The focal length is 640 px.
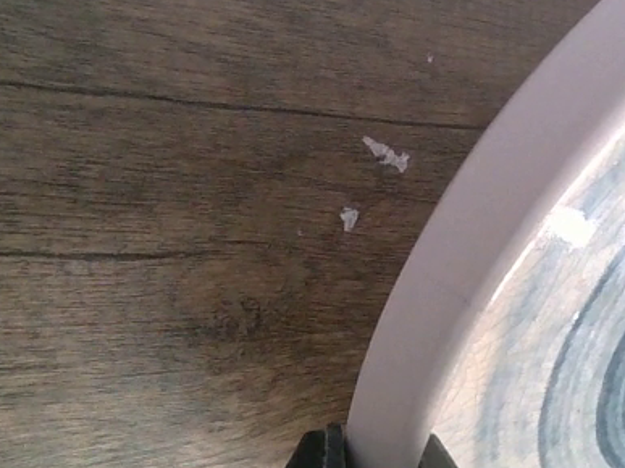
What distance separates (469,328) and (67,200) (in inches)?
3.42

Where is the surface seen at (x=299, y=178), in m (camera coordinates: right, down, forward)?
(-0.003, -0.013, 0.149)

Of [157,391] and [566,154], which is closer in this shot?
[566,154]

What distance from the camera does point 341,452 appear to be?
8.4 centimetres

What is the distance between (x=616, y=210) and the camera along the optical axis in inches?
3.57

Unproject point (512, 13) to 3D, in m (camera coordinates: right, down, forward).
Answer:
(0.058, -0.064, 0.179)

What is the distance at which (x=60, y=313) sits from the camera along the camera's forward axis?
127 mm

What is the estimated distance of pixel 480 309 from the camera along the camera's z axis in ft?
0.230

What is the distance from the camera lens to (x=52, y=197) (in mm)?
125

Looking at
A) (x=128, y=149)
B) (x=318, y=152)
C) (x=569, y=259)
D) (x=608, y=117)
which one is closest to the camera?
(x=608, y=117)

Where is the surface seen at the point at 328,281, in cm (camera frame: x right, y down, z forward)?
(0.4, 1.2, 15.5)

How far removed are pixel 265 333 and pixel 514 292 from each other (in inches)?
2.78

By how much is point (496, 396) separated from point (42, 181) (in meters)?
0.091

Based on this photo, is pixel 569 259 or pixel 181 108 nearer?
pixel 569 259

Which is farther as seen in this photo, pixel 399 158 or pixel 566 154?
pixel 399 158

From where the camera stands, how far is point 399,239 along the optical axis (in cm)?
16.4

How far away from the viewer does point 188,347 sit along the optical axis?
0.457ft

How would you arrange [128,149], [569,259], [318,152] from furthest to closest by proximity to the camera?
[318,152], [128,149], [569,259]

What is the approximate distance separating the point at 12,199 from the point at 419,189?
0.311 feet

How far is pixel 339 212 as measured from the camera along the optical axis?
15.5cm

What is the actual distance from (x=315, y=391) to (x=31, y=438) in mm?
62

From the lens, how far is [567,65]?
71 mm

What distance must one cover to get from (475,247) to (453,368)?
0.57 inches
